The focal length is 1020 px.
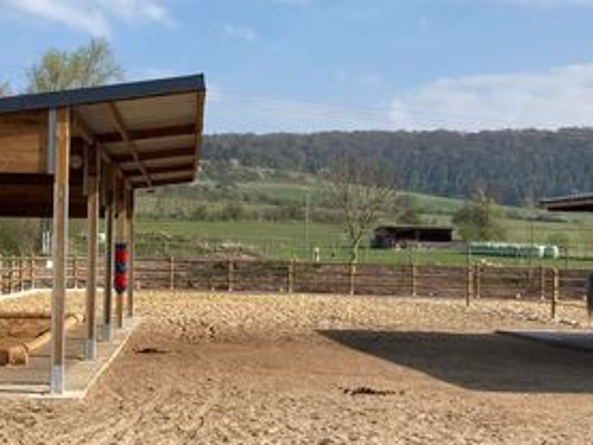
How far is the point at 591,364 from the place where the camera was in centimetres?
1576

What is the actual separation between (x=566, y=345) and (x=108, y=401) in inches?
447

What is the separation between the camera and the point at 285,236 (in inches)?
2409

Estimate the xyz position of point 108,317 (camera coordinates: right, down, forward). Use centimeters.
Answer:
(-315, 159, 1672)

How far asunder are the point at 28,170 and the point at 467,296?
24472mm

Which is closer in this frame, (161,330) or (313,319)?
(161,330)

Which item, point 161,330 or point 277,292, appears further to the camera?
point 277,292

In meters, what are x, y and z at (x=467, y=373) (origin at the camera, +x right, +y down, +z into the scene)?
(2.27, 2.02, 13.69)

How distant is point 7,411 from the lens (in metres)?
9.06

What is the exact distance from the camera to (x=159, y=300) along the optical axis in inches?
1123

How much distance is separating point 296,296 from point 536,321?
30.2 feet

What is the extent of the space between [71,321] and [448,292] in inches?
793

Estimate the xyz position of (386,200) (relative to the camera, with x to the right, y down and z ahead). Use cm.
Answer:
(469, -116, 5410)

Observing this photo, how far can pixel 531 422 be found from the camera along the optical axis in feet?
31.1

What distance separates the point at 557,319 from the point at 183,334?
12.0 m

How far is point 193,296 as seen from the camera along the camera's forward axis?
3100cm

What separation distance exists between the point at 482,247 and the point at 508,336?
3889 cm

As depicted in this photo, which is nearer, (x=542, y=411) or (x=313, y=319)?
(x=542, y=411)

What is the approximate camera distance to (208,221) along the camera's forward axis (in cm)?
6715

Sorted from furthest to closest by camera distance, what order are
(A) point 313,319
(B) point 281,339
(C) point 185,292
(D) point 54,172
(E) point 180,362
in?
(C) point 185,292, (A) point 313,319, (B) point 281,339, (E) point 180,362, (D) point 54,172

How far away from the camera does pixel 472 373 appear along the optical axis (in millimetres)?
13713

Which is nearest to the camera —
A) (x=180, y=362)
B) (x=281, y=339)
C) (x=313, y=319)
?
(x=180, y=362)

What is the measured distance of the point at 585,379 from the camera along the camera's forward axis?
1351 centimetres
